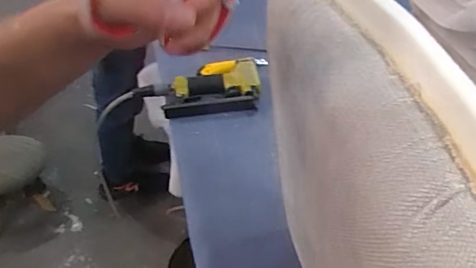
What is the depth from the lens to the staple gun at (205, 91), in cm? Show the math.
Opposite edges: (161, 107), (259, 96)
True span parallel to the image plane ≈ 19.7 cm
Apparent span = √((259 − 161)² + (107 − 96)²) = 99 px
Focal length ≈ 470 px
Distance from the camera = focal length × true span ÷ apparent span = 470 × 19.7 ÷ 99 = 93.5 cm
